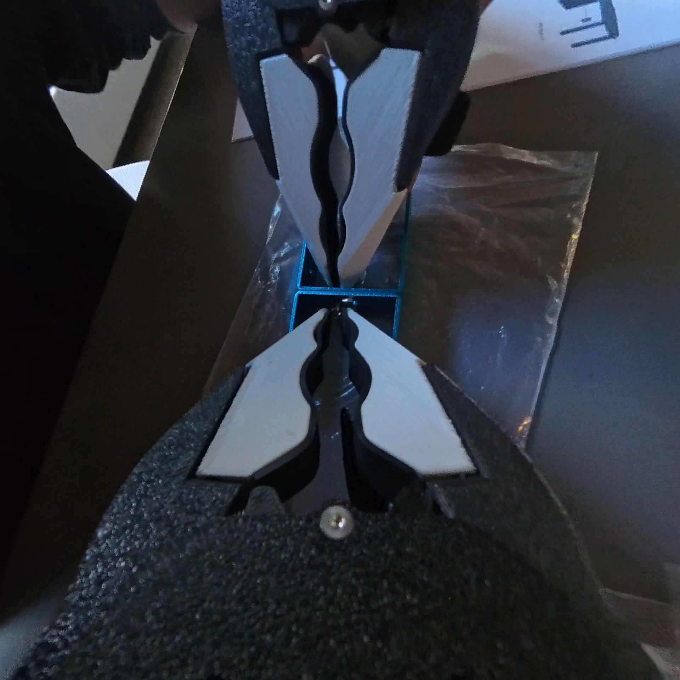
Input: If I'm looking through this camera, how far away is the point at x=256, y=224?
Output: 203 mm.
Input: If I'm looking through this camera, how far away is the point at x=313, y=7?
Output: 94 mm.
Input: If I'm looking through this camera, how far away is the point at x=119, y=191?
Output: 280 mm.
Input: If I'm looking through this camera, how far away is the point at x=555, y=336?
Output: 142 mm.
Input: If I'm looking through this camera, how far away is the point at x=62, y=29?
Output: 224 mm.
